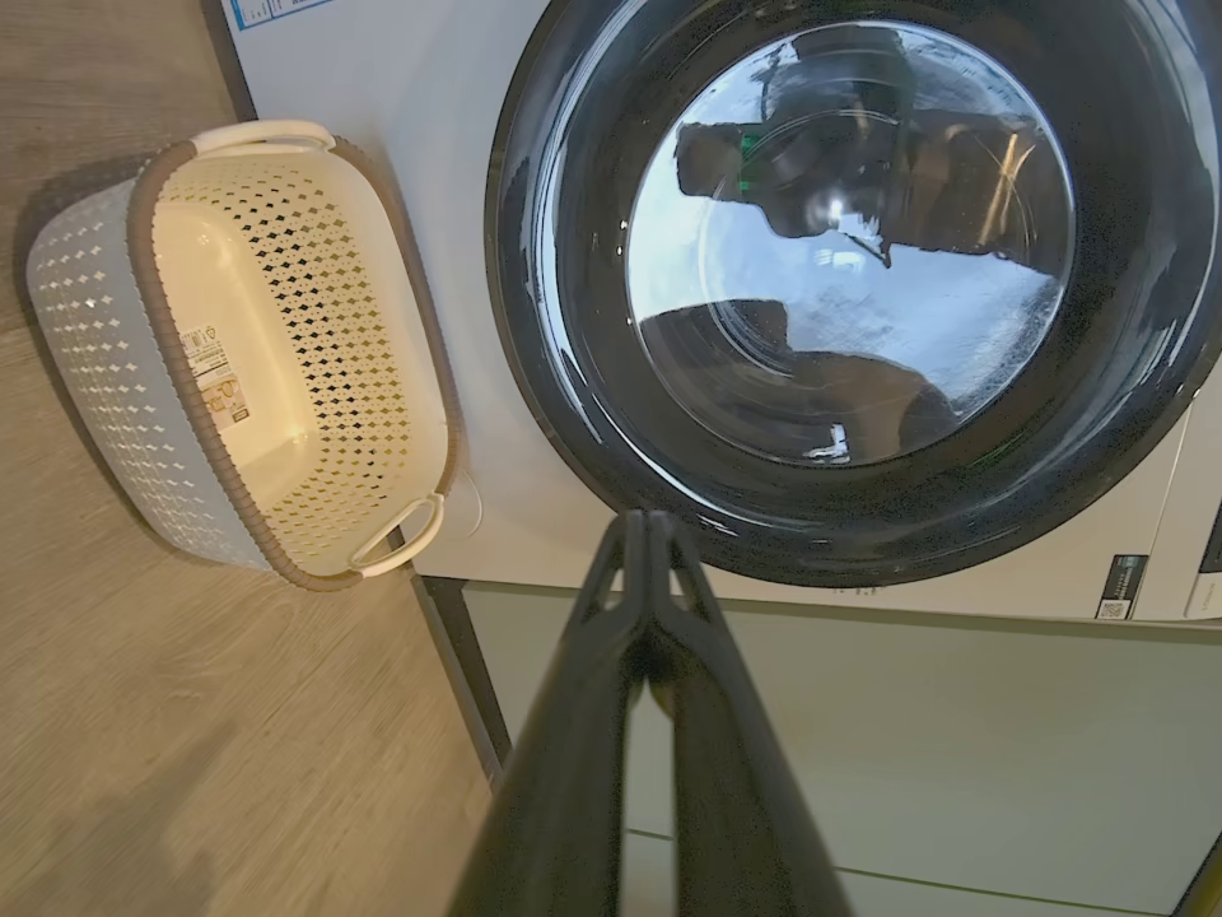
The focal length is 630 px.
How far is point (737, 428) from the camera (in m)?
0.498
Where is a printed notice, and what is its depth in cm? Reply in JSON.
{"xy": [233, 396], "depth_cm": 50.5}
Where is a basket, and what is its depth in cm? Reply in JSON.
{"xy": [233, 307], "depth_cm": 51.0}
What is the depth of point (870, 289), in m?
0.441
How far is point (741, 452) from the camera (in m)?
0.494
